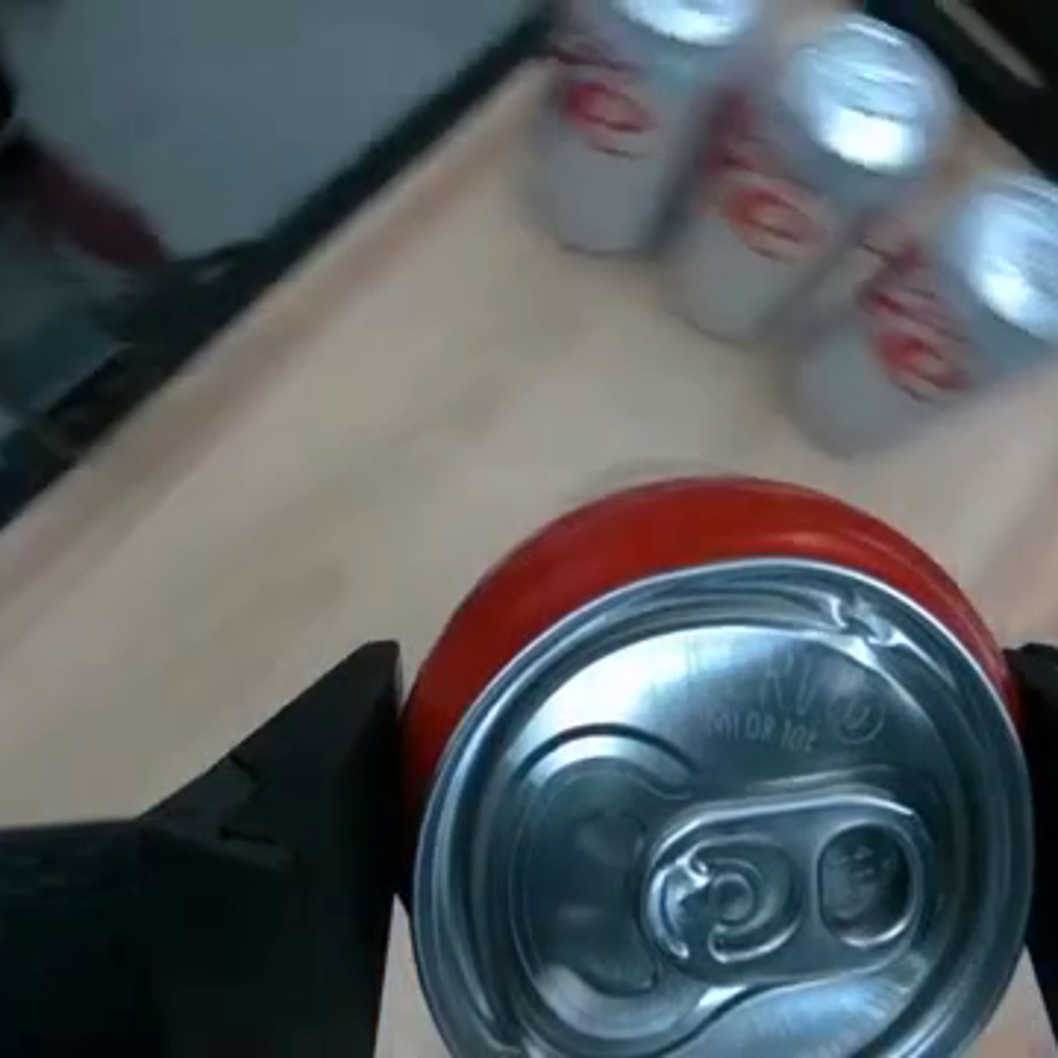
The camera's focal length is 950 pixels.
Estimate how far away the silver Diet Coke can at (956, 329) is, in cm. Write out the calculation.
True size ≈ 5.5 cm
Endpoints: (894, 253), (998, 381)
Size in the image = √((998 - 894)² + (381 - 253)²) = 165 px
Depth = focal length · true size / size in the image = 950 · 5.5 / 165 = 31.7 cm
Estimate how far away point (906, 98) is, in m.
0.297
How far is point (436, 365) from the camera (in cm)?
36.7
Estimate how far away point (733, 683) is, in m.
0.082
